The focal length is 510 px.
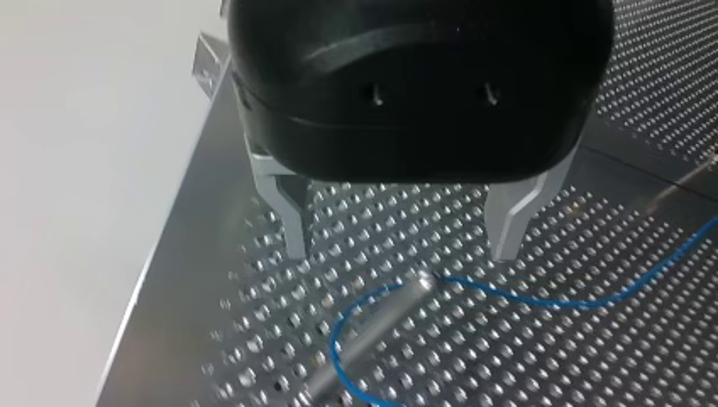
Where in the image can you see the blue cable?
(542,302)

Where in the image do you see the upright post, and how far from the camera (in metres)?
[371, 326], 0.229 metres

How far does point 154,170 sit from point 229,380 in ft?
0.506

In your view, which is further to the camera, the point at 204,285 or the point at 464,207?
the point at 464,207

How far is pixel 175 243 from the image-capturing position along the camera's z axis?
0.326 meters

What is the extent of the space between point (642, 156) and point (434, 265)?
13.70 inches

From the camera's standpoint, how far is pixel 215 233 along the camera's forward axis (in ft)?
1.116

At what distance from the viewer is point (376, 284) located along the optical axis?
36.7 cm

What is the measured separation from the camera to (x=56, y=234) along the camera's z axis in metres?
0.307

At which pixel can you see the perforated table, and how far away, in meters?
(183, 278), 0.316 meters

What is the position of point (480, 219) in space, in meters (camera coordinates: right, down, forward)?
(0.099, 0.000, 0.440)

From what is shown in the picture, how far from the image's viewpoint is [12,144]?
1.073ft

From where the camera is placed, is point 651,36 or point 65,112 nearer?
point 65,112

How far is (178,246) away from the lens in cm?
32.6

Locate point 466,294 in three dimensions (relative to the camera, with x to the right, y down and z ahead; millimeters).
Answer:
(78, 57, 393)

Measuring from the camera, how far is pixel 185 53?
427 mm

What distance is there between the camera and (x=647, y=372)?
1.383 feet

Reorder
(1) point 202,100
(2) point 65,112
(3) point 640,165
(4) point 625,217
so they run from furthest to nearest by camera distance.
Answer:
(3) point 640,165 → (4) point 625,217 → (1) point 202,100 → (2) point 65,112

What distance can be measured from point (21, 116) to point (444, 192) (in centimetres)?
31.6

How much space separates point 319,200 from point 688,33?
785 mm
